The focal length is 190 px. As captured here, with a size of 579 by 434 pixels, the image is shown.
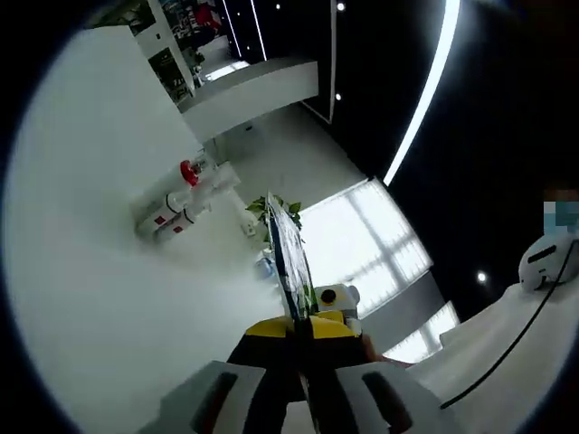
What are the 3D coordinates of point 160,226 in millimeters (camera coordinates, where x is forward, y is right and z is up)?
(241, -212, 4)

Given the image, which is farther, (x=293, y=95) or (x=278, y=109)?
(x=278, y=109)

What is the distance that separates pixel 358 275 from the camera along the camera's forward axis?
7.915 feet

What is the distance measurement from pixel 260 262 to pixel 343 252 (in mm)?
1724

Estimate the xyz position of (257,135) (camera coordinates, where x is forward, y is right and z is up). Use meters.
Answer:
(3.104, -0.733, 1.698)

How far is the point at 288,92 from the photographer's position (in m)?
2.315

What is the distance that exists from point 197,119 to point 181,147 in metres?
2.079

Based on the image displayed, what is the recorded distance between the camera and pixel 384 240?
2527 millimetres

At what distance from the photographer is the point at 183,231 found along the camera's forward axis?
39.2cm

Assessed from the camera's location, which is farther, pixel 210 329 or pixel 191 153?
pixel 191 153

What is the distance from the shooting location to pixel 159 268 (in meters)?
0.251

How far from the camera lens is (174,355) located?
17.4 cm

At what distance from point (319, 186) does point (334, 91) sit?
1544 mm

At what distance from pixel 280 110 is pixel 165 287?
3.937m

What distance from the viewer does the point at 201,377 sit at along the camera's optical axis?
45 mm

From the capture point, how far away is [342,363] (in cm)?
5.8

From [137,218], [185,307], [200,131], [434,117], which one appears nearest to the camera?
[137,218]

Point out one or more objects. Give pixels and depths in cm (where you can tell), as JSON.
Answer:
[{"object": "red cap", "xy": [188, 172], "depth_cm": 24.3}, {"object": "potted plant", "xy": [294, 208], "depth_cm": 123.1}, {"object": "white counter", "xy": [99, 298]}]
